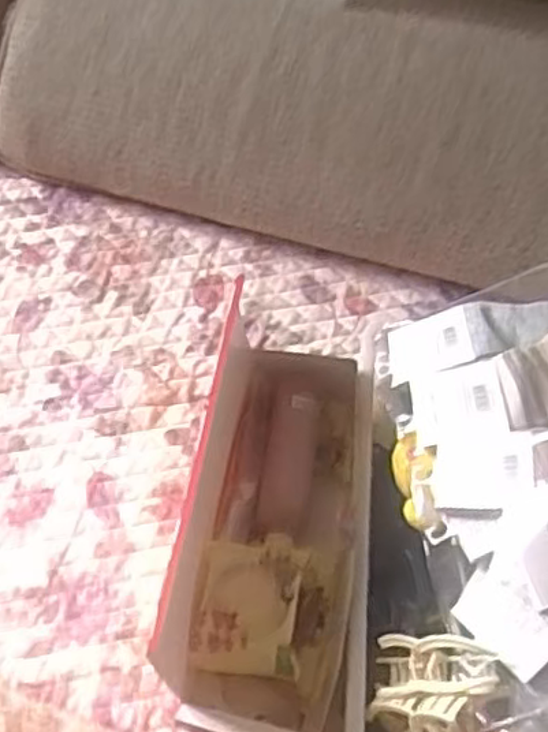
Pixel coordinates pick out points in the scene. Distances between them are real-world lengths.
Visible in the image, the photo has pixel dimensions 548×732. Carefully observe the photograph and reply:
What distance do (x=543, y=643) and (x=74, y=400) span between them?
1.808 ft

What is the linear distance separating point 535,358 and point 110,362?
0.48 meters

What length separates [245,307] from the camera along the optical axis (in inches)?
40.98

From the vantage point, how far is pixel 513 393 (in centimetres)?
77.2

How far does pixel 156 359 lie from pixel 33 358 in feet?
0.50

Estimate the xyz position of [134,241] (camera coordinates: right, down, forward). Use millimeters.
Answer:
(-187, -168, 1094)

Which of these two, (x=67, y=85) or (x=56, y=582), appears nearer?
(x=56, y=582)

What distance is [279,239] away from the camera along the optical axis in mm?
1076

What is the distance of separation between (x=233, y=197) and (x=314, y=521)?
0.43 metres

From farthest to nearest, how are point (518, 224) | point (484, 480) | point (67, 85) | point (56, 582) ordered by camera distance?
point (67, 85)
point (518, 224)
point (56, 582)
point (484, 480)

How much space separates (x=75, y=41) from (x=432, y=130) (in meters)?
0.48

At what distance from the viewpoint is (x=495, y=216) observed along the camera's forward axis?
96.6cm

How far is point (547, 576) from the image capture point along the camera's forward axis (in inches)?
26.68

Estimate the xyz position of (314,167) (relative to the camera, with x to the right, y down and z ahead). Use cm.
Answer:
(4.9, -24.3, 100.4)

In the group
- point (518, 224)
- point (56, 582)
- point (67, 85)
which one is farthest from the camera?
point (67, 85)

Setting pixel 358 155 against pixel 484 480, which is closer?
pixel 484 480

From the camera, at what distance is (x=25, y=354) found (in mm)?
993

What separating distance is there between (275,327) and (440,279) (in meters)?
0.21

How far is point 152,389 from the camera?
95.2 centimetres

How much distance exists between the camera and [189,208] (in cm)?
107.8

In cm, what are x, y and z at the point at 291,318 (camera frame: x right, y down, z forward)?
(2.1, -5.9, 102.6)

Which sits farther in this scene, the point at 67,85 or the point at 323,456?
the point at 67,85

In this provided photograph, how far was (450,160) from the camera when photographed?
970mm
